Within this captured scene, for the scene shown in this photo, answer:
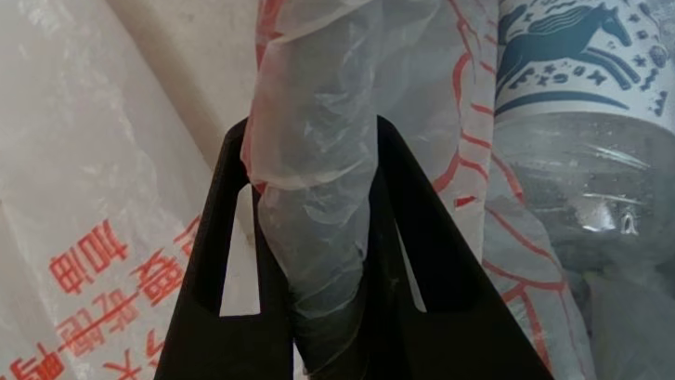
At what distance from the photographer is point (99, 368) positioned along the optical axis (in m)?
0.289

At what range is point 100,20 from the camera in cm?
29.0

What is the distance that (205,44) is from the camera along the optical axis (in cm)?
31.9

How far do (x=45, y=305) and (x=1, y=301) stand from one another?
0.021 metres

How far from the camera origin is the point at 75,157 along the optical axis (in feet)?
0.980

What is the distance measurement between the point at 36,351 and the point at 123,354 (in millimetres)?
41

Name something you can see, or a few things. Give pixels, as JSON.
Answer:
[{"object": "full bag", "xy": [310, 96]}]

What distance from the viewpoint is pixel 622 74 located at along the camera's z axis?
0.635ft

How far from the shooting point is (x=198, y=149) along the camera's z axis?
327 millimetres

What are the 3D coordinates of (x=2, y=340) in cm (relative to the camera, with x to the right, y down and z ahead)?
(-15.6, 7.0, 27.0)

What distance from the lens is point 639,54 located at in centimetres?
19.7

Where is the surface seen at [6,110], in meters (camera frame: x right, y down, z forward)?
(-0.176, -0.042, 0.303)

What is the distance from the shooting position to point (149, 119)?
0.304m
